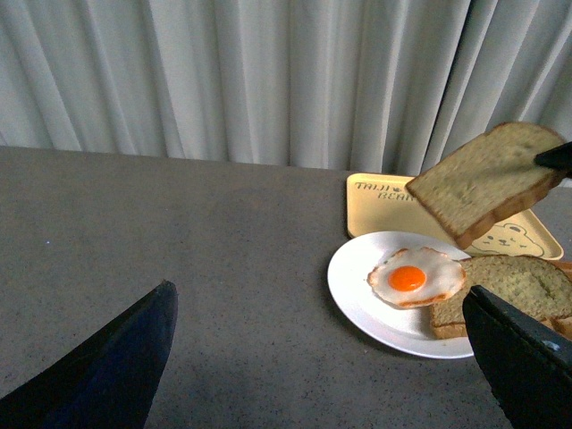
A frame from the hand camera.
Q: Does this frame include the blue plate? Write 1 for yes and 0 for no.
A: 0
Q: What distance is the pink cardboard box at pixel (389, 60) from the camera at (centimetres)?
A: This photo doesn't show any pink cardboard box.
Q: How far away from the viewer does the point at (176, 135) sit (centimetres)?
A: From where the picture was taken, the point at (176, 135) is about 72.6 cm away.
